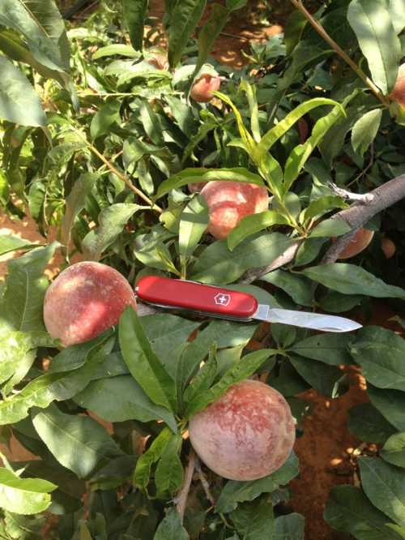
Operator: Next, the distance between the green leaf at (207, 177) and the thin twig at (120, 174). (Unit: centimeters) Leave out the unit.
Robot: 13.5
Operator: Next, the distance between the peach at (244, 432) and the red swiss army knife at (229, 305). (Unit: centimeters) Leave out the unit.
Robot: 9.6
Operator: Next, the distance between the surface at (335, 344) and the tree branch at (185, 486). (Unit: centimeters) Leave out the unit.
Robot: 16.4
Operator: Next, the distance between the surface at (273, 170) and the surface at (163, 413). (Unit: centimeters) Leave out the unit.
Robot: 20.0
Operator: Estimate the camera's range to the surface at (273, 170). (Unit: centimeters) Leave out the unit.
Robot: 58.3
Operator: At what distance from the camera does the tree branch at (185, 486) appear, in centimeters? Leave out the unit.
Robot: 54.0
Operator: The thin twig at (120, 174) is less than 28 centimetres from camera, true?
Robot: no
